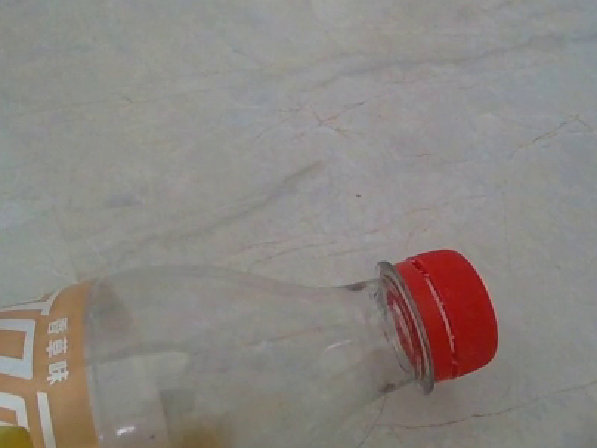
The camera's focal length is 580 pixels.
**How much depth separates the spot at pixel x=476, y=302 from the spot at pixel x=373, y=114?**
10.6 cm.

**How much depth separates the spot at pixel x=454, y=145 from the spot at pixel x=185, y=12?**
8.0 cm.

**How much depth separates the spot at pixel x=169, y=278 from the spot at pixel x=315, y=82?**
6.5 cm.

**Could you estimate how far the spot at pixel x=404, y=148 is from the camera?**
21.9 cm.

